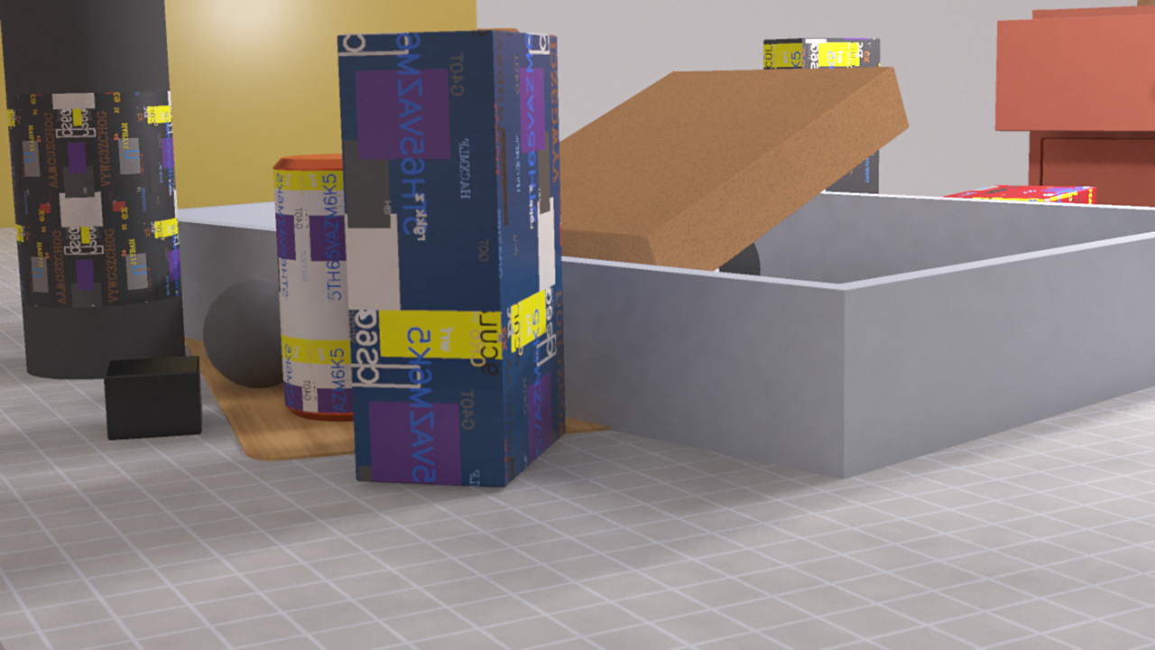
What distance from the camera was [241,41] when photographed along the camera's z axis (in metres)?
1.929

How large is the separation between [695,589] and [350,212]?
0.212m

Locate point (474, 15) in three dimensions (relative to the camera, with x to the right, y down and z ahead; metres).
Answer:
(-0.136, -0.406, 2.074)

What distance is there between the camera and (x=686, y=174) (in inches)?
32.20

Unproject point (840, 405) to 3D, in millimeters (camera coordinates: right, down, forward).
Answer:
(103, 32, 616)

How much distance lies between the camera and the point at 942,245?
1.031 meters

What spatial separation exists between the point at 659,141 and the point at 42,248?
342 millimetres

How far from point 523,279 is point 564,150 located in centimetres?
30.5

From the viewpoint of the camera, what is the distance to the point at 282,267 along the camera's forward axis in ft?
2.418

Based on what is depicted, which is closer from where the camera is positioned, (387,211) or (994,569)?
(994,569)

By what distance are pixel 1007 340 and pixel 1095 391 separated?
85 mm

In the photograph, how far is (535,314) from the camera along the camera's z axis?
64.9cm

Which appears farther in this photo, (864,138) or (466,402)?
(864,138)

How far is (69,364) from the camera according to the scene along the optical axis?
864 millimetres

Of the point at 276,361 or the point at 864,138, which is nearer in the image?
the point at 276,361

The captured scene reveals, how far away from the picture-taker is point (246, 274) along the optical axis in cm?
92.9

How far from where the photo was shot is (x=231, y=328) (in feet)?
2.602
